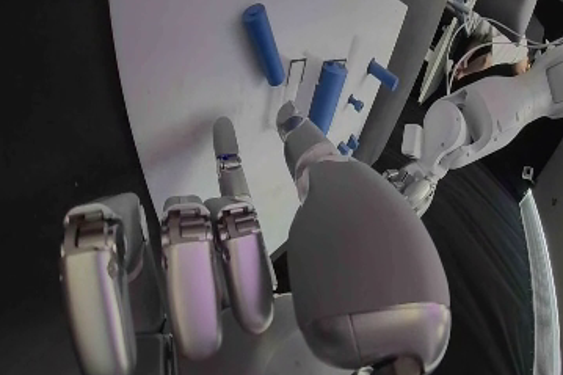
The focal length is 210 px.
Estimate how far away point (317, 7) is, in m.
0.153
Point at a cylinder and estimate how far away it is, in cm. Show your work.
Position in the image: (264, 44)
Edge pixels: (251, 7), (275, 86)
Span in pixels = √((275 - 251)² + (86 - 7)²) = 83 px
Physical span ≈ 5.0 cm
Distance from the camera = focal length · physical span / span in pixels = 210 · 5.0 / 83 = 12.7 cm
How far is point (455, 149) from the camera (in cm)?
30.7
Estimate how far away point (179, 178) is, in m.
0.149
